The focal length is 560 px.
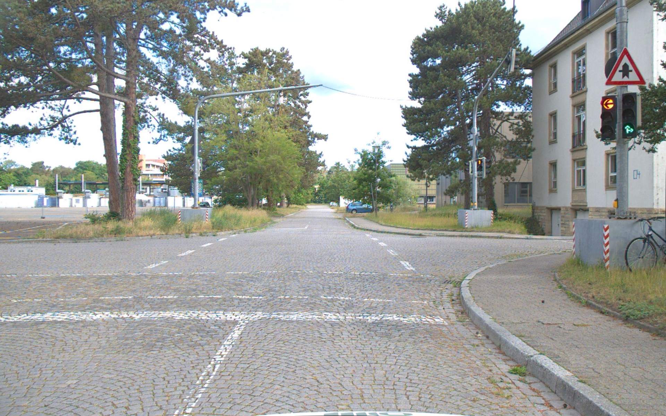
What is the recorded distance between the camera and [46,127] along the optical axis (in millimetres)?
28684

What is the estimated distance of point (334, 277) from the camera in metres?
11.3

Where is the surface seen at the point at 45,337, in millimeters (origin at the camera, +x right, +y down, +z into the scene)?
(-3382, 1466, 6473)

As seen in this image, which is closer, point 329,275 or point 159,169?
point 329,275

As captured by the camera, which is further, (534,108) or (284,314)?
(534,108)

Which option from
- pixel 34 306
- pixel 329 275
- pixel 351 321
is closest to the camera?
pixel 351 321

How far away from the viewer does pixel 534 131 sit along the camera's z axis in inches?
1774

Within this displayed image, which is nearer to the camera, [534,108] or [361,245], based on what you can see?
[361,245]

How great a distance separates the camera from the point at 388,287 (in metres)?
10.3

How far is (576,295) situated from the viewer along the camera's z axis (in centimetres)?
862

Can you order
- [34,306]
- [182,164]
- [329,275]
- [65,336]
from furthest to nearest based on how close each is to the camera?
[182,164]
[329,275]
[34,306]
[65,336]

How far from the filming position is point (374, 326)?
286 inches

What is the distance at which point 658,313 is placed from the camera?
6.59m

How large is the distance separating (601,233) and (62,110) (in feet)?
95.4

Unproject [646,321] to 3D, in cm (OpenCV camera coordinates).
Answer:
(357, 129, 651)

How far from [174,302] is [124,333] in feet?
6.28

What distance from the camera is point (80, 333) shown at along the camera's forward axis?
6.75 metres

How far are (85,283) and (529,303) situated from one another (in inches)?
319

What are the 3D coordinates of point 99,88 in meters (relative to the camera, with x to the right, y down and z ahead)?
(-11.77, -5.44, 27.53)

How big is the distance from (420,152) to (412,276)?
31.7 m

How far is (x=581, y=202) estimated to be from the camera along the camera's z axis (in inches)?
1445

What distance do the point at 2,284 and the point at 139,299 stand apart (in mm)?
3967

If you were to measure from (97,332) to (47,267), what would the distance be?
26.4ft
